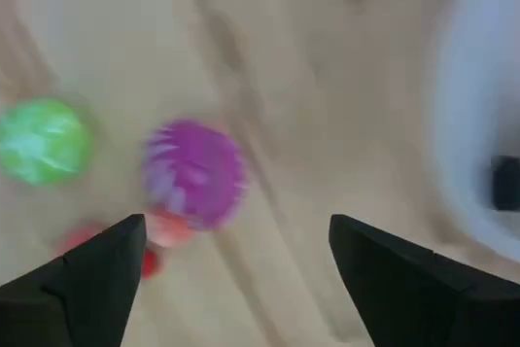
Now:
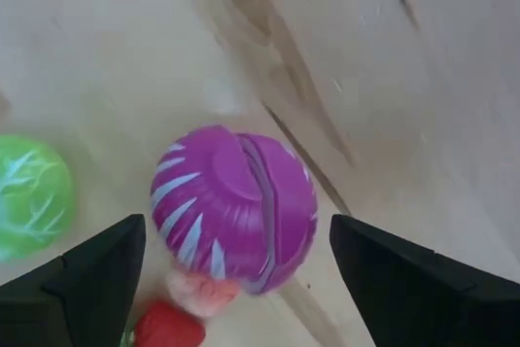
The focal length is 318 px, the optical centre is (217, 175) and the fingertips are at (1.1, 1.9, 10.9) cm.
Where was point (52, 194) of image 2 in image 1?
[76, 146]
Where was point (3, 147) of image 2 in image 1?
[49, 108]
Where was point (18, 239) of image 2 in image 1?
[50, 170]
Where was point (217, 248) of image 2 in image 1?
[180, 196]
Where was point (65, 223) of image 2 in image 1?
[82, 166]
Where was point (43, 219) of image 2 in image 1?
[68, 161]
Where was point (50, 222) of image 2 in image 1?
[72, 164]
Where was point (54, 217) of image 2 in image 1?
[76, 161]
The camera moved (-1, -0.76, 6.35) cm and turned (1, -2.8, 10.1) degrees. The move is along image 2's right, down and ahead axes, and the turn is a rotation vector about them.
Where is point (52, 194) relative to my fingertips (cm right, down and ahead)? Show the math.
Same point in image 1: (76, 146)
Lens distortion: small
With the camera's turn undone = (76, 146) rotated by (-1, 2.8, -10.1) degrees = (92, 175)
Parallax in x = 92 − 52 = 40 px
Pixels from centre = 92 − 217 = -125 px
Depth = (focal length × move right − pixels from centre × move ahead) / parallax = (318 × (-1) − (-125) × 6.35) / 40 = (-318 − (-793.75)) / 40 = 475.75 / 40 = 11.9 cm
Right of the camera = (x − centre x) × depth / focal length = (52 − 217) × 11.9 / 318 = -6.2 cm
Down from the camera = (y − centre y) × depth / focal length = (194 − 175) × 11.9 / 318 = 0.7 cm
Offset = (right, down, depth) − fingertips = (-6.2, 0.7, 11.9) − (1.1, 1.9, 10.9) = (-7.3, -1.2, 1.0) cm
Would the fingertips close on that exact spot? no
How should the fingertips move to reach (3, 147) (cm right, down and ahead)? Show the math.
Same point in image 1: (49, 108)
Lens distortion: small
With the camera's turn undone = (49, 108) rotated by (-1, 2.8, -10.1) degrees = (60, 144)
Parallax in x = 60 − 3 = 57 px
Pixels from centre = 60 − 217 = -157 px
Depth = (focal length × move right − pixels from centre × move ahead) / parallax = (318 × (-1) − (-157) × 6.35) / 57 = (-318 − (-996.95)) / 57 = 678.95 / 57 = 11.9 cm
Right of the camera = (x − centre x) × depth / focal length = (3 − 217) × 11.9 / 318 = -8.0 cm
Down from the camera = (y − centre y) × depth / focal length = (147 − 175) × 11.9 / 318 = -1.0 cm
Offset = (right, down, depth) − fingertips = (-8.0, -1.0, 11.9) − (1.1, 1.9, 10.9) = (-9.1, -2.9, 1.0) cm
Would the fingertips close on that exact spot? no
